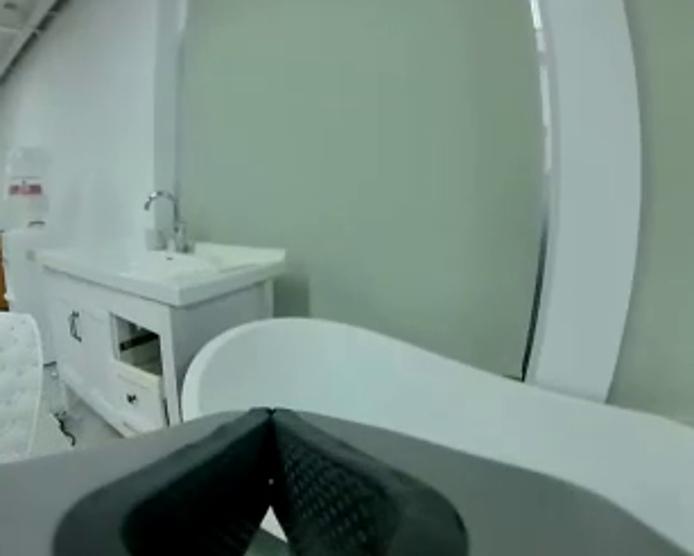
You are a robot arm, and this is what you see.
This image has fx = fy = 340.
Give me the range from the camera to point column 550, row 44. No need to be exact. 29 inches
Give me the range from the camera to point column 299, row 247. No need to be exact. 52 inches
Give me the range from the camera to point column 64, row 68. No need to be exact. 66 inches
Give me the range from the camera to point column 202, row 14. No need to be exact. 50 inches
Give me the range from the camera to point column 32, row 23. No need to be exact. 66 inches
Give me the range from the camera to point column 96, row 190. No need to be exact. 65 inches
